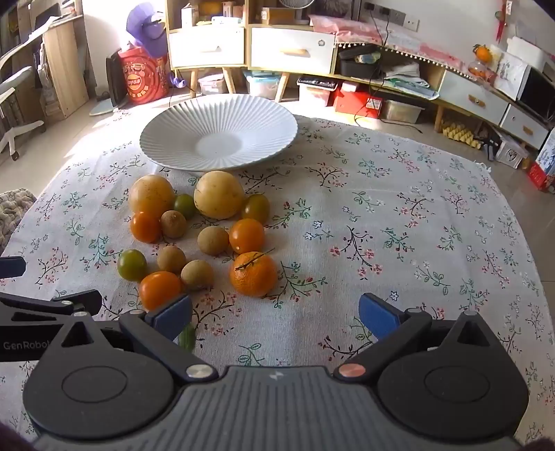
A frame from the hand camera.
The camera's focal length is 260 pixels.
For this photo, is the white ribbed plate at pixel column 219, row 135 or the table stand wooden drawer cabinets at pixel column 288, row 49 closer to the camera?
Answer:
the white ribbed plate
In this picture, how far from the camera is the floral cloth at pixel column 399, row 226?
Answer:
25.9cm
Let me check the distance from pixel column 488, row 276 to pixel column 336, row 165.
Answer:
23.8cm
Which has the larger depth value, pixel column 297, row 189 or the stem at pixel column 252, row 261?
Answer:
pixel column 297, row 189
Can you tell how much farther the camera is from pixel column 488, row 276 than from pixel column 412, row 320?
Answer:
14.7cm
For pixel column 246, row 176 and pixel column 216, row 230, how much farther from the camera is the first?
Answer:
7.0cm
Hey, which is nearer the camera, pixel column 336, row 165 or pixel column 184, row 342?
Answer:
pixel column 184, row 342
